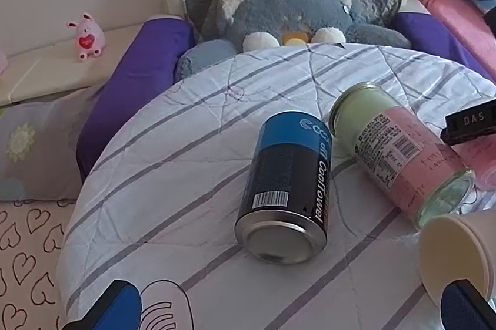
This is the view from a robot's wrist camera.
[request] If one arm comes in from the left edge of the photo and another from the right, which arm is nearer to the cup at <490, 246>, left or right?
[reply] right
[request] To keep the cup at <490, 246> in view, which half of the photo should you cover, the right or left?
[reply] left
